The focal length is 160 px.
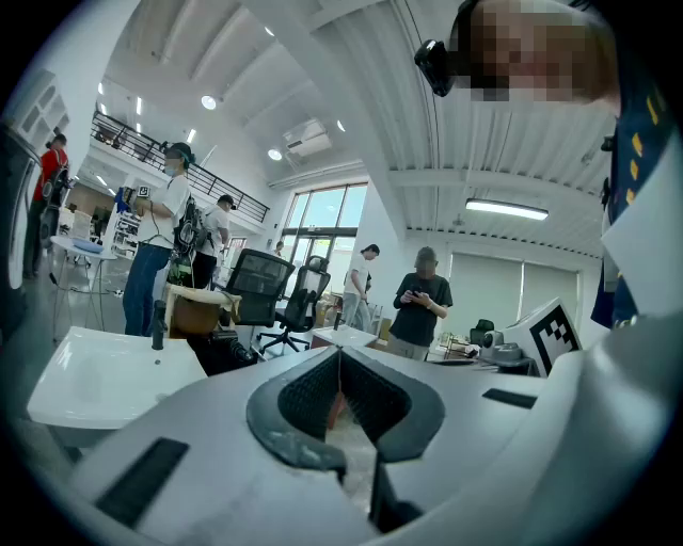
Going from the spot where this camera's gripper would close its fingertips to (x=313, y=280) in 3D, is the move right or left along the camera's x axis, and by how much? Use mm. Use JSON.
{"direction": "left", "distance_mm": 286}

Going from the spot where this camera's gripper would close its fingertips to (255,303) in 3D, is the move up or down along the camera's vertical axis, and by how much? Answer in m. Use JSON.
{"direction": "down", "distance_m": 0.230}

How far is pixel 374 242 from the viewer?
13.199 ft

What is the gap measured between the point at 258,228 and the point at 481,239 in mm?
7285

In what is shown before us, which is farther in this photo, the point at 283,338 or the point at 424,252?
the point at 283,338

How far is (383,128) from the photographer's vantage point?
1.402 m

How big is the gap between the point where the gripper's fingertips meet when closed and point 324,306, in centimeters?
348.0

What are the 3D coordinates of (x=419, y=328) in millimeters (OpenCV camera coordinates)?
(689, 506, 1237)

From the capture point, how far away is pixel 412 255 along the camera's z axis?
3552 millimetres

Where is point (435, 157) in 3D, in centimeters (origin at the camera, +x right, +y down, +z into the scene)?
(117.1, -135.3, 153.5)

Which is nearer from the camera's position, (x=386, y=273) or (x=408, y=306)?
(x=408, y=306)

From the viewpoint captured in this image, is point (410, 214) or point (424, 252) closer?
point (424, 252)

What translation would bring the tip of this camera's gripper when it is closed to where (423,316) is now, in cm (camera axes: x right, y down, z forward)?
(71.3, 34.7, 114.6)

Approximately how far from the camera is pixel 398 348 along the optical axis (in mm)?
1280

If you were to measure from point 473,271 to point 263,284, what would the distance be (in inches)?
160.86

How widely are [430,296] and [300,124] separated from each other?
538.7 cm

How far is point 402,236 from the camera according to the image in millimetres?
3567

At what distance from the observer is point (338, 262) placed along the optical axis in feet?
15.092

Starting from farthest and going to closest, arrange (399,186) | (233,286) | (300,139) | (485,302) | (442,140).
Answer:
(300,139) > (485,302) > (399,186) > (442,140) > (233,286)

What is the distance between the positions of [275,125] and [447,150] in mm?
5013

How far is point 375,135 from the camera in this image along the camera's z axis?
1447mm

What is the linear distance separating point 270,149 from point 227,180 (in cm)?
183.2

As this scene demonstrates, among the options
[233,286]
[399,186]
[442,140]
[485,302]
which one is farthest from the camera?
[485,302]

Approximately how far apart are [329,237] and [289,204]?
8.130ft

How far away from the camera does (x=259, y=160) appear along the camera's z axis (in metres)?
5.101

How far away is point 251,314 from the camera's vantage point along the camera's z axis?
118.6 cm

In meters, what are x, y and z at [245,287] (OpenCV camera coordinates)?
(-0.721, 0.141, 1.153)
